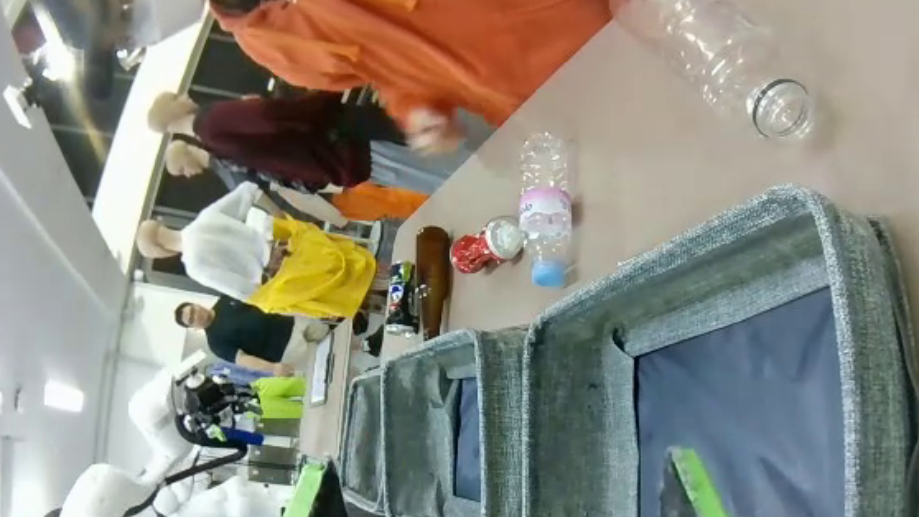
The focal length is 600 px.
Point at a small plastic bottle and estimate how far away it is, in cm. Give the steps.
Pixel: (544, 158)
Opposite edges: (519, 209), (570, 209)
Apparent size = 570 - 519 = 51 px
Physical size ≈ 5.2 cm
Distance from the camera = focal length · physical size / apparent size = 600 · 5.2 / 51 = 61.2 cm
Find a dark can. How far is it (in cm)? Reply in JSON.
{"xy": [402, 308], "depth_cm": 98.9}
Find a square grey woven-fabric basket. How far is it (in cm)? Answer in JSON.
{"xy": [420, 419], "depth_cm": 81.1}
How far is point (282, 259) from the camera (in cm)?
256.3
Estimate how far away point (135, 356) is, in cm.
511.0
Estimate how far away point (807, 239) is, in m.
0.299
